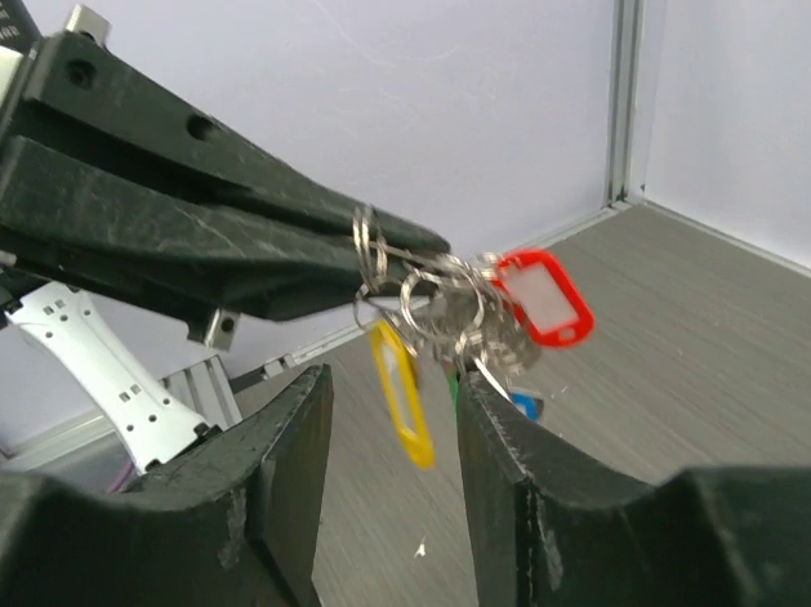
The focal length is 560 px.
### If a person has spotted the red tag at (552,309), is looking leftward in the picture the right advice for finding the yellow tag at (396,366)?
Yes

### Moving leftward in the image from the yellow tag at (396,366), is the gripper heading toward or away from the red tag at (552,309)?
Away from

